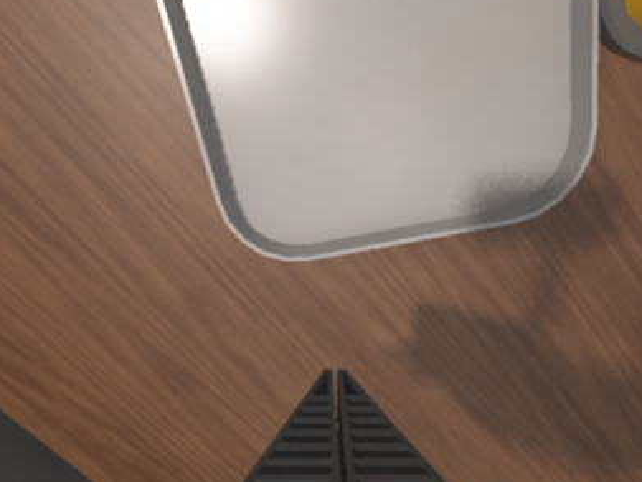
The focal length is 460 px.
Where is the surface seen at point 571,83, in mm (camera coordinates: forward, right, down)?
(311, 165, -103)

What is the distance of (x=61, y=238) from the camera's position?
361 millimetres

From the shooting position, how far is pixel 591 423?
401 mm

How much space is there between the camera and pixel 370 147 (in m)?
0.329

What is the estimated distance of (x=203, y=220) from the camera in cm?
35.3

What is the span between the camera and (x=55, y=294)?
377 mm

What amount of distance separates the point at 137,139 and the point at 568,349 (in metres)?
0.379

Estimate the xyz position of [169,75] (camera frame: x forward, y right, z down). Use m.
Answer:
(0.321, -0.105, -0.114)

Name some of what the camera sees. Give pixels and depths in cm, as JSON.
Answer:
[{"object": "tray", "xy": [383, 88], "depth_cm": 31.7}]

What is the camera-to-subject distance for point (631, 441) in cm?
40.6

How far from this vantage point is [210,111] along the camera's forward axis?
0.325m

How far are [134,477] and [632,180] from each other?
1.658ft

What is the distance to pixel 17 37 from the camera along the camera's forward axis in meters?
0.317

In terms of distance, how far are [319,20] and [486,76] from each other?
116 millimetres

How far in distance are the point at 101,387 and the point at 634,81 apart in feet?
1.579
